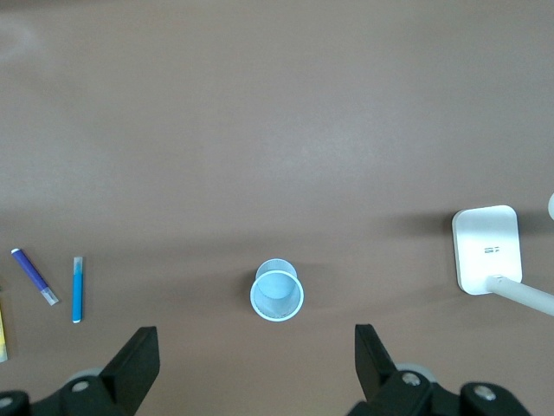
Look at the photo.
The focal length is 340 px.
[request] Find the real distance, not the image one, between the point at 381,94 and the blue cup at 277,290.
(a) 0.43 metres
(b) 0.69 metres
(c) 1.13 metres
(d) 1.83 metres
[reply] a
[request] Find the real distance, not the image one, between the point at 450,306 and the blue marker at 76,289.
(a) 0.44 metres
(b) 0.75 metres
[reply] b
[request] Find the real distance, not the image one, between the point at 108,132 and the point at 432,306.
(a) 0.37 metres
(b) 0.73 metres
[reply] b
